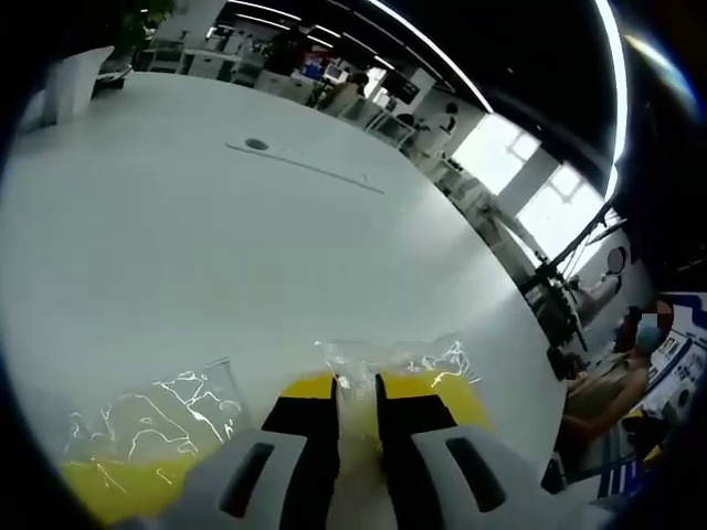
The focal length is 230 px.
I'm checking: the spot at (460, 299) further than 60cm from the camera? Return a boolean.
false
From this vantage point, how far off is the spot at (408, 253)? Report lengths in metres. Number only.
0.313
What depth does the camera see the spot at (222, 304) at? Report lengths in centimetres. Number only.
13.1
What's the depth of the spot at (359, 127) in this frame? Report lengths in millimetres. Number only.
2244
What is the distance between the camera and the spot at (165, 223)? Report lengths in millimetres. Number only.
136
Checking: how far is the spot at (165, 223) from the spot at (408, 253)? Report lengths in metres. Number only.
0.283
